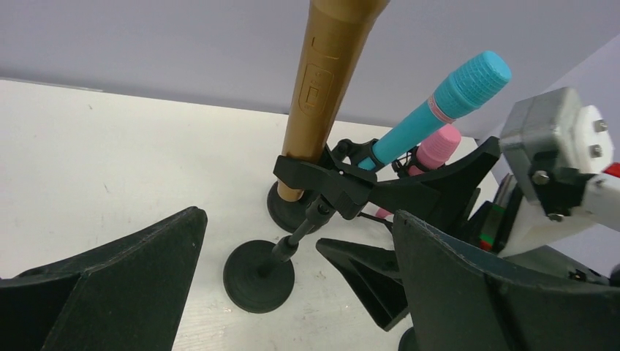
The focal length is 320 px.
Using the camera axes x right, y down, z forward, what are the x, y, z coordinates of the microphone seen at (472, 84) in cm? (15.2, -8.8, 29.0)
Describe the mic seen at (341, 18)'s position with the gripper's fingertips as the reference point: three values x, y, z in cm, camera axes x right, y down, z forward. (2.1, -9.6, 0.6)
